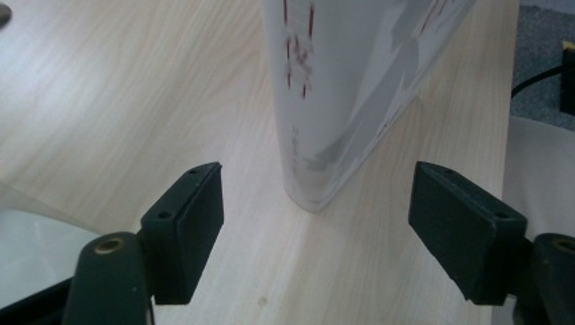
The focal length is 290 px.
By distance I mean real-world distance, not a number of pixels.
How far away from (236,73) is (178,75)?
0.181 feet

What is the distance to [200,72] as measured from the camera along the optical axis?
27.8cm

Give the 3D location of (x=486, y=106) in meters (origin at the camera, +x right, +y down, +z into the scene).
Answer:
(0.183, -0.051, 0.266)

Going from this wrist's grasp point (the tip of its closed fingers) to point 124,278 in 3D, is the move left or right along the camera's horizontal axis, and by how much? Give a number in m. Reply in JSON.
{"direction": "left", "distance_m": 0.042}

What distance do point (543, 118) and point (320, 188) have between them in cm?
134.8

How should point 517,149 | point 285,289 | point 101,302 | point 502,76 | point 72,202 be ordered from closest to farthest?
point 101,302, point 285,289, point 72,202, point 502,76, point 517,149

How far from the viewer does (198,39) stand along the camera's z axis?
0.29 metres

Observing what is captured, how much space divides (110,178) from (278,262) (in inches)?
5.92

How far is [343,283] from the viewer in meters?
0.21

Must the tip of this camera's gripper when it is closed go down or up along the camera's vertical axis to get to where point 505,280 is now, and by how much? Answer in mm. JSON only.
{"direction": "down", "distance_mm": 20}

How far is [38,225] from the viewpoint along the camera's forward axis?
8.61 inches

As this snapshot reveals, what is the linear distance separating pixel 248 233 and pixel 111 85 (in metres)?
0.19

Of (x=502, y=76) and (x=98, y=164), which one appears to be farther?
(x=502, y=76)

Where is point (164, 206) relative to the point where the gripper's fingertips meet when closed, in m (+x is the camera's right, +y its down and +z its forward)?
(-0.041, 0.005, -0.039)

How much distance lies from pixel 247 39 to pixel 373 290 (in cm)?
25.3

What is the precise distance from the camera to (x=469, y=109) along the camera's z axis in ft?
0.87

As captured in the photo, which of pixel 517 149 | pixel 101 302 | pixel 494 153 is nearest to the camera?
pixel 101 302

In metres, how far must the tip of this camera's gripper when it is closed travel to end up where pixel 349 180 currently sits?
0.13

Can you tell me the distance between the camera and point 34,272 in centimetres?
20.6

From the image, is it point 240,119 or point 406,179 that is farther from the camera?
point 240,119

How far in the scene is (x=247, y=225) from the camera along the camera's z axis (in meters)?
0.22

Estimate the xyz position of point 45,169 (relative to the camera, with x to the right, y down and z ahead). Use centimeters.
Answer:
(-19.7, 0.7, 23.8)

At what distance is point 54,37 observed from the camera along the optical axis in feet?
0.96

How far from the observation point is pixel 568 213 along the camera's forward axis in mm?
321

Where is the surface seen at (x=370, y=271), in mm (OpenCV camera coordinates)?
(61, 79, 209)

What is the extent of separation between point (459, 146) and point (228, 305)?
0.22 m
